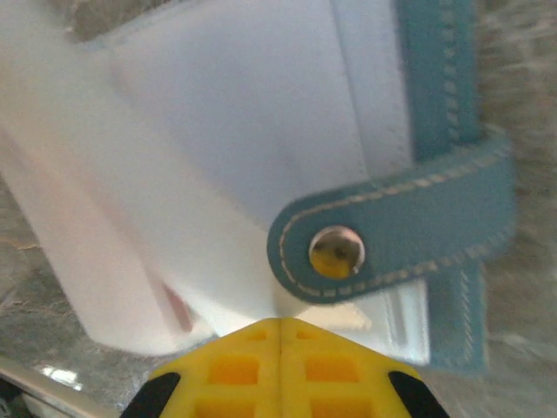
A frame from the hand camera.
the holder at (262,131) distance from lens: 9 centimetres
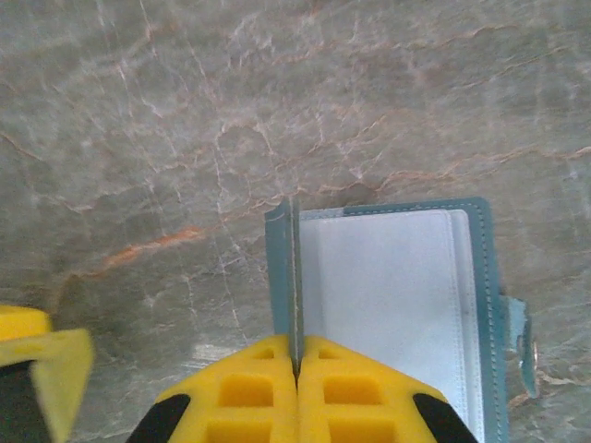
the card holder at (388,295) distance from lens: 15 centimetres
